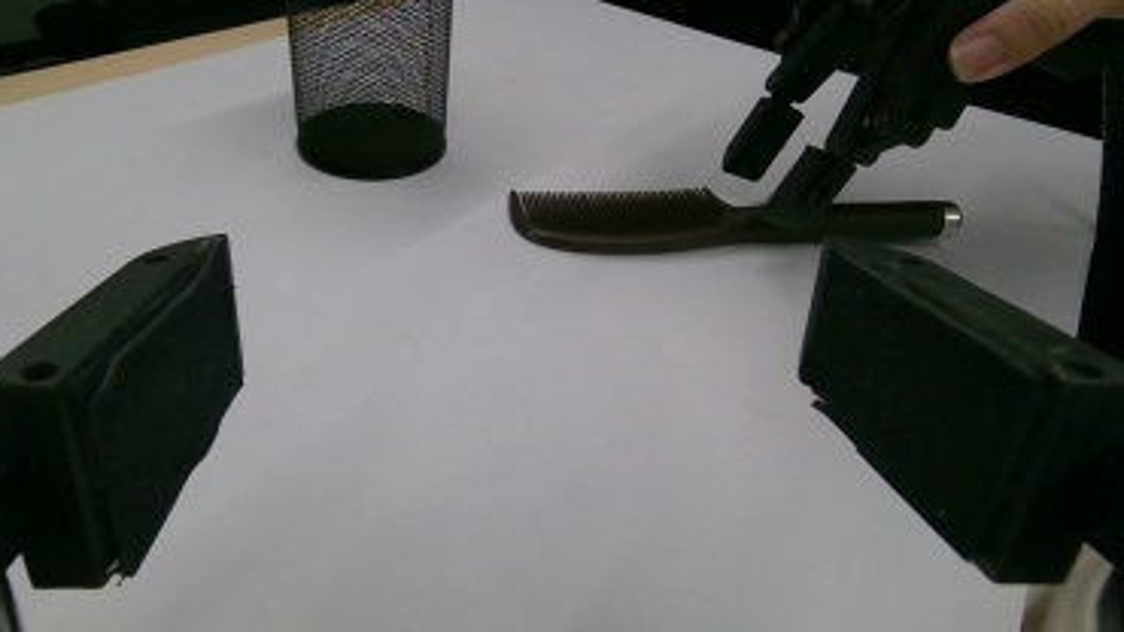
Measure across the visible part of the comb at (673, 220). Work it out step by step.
Real span ≈ 22.8 cm
Edges: (515, 224), (961, 215)
Span in pixels = √((961 − 515)² + (224 − 215)²) = 446 px
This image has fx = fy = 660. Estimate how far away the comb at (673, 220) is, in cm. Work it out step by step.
Depth = focal length × real span / span in pixels = 660 × 22.8 / 446 = 33.7 cm
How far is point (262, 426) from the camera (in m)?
0.215
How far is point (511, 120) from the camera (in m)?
0.414
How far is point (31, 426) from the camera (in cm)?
6.2
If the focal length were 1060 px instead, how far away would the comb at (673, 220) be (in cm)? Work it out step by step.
Depth = focal length × real span / span in pixels = 1060 × 22.8 / 446 = 54.2 cm
